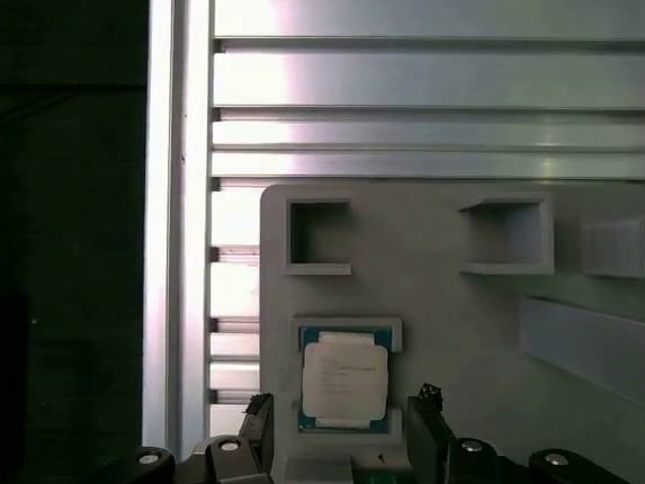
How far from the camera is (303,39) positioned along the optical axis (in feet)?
0.832

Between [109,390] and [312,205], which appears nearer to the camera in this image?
[312,205]

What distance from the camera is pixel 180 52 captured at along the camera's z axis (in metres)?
0.254

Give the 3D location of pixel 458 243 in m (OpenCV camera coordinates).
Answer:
(0.074, 0.001, 0.244)

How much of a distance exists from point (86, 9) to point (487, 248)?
4.065ft

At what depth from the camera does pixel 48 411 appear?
1.072m

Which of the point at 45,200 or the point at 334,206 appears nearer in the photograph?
the point at 334,206

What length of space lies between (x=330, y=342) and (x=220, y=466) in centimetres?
13.0

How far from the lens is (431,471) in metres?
0.121

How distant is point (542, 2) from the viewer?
0.253m

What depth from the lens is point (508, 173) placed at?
0.826 ft

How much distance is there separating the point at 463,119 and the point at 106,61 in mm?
1108

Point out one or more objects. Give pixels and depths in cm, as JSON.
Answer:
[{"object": "cpu", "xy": [343, 379], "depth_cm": 22.7}]

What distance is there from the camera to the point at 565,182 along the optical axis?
25.3 cm

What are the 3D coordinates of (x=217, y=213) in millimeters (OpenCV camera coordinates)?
(-59, -16, 252)

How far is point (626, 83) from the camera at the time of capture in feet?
0.828

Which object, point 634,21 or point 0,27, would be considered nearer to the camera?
point 634,21

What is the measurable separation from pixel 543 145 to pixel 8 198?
123.6cm
